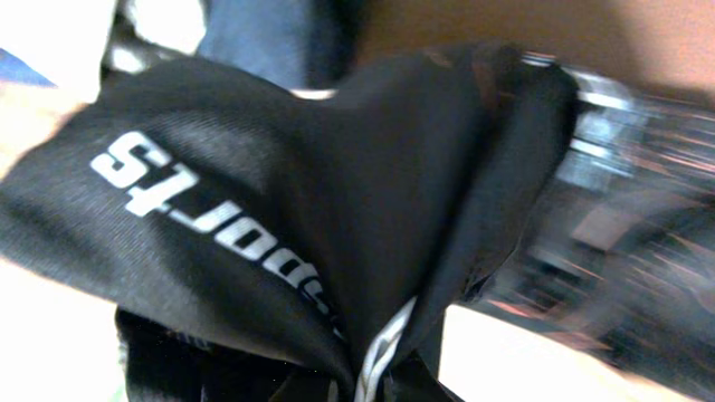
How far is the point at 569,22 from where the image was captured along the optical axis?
17.6cm

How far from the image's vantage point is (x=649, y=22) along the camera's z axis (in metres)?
0.170

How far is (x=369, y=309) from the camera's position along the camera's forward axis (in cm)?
8.3

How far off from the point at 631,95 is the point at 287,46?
17.5 cm

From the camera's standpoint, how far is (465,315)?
0.268 metres

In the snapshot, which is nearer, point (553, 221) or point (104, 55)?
point (104, 55)

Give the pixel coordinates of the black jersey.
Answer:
(280,201)

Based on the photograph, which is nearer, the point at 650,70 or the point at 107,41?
the point at 107,41

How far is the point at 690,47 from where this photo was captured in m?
0.171

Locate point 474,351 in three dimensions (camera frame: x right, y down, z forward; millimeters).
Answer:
(89, 116, 281)

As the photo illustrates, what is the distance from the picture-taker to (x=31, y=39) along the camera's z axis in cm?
15.0

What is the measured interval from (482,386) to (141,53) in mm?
325

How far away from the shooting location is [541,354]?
10.56 inches

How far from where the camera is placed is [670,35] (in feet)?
0.559

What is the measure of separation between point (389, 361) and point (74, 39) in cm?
17.5

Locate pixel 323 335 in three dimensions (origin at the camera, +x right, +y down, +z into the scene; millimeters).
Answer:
(-8, 28, 75)
